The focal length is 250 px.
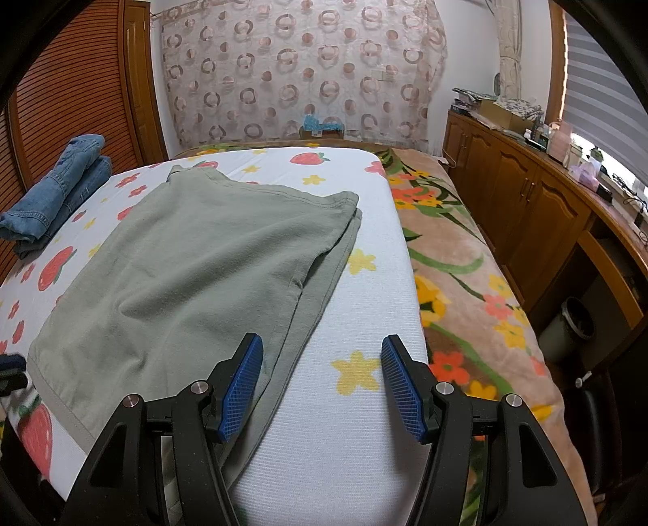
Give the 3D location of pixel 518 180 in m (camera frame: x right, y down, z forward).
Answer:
(0.992, -0.486, 0.899)

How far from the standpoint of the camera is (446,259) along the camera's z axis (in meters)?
0.56

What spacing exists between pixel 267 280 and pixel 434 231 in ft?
2.04

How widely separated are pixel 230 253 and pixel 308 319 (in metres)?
0.07

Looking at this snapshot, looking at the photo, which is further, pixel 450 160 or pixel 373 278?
pixel 450 160

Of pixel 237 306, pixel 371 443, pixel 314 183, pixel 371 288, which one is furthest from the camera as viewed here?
pixel 314 183

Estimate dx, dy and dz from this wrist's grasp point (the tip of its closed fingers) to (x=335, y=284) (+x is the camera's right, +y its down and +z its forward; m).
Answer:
(0.009, -0.032, 0.031)

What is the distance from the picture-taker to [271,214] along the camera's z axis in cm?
20.4

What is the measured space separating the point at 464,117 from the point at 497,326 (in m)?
1.65

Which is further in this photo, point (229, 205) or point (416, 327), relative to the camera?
point (229, 205)

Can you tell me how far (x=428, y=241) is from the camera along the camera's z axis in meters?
0.61

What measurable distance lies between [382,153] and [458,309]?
980 millimetres

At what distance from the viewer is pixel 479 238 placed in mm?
639

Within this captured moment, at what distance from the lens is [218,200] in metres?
0.22

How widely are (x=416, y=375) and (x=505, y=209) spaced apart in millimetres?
1414

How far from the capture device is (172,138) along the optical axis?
1.76 metres

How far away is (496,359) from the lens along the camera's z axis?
14.62 inches

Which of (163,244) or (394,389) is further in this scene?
(163,244)

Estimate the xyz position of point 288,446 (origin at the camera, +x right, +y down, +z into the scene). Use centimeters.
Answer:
(-1.4, 7.6, 9.5)

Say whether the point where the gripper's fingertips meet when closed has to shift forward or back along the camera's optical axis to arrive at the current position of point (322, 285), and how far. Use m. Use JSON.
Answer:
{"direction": "forward", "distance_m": 0.027}

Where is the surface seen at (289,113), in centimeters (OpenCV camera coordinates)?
(-23.1, -128.5, 166.4)

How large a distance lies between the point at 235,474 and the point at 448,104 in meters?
2.25

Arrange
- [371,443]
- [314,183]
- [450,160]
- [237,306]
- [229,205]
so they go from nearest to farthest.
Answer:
1. [371,443]
2. [237,306]
3. [229,205]
4. [314,183]
5. [450,160]

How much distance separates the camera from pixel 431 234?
63.3 cm

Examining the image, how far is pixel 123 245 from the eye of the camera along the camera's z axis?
0.17 meters

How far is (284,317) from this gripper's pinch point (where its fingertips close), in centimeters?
2.6

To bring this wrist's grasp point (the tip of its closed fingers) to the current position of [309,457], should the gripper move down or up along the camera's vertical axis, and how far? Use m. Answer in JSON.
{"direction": "down", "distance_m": 0.043}
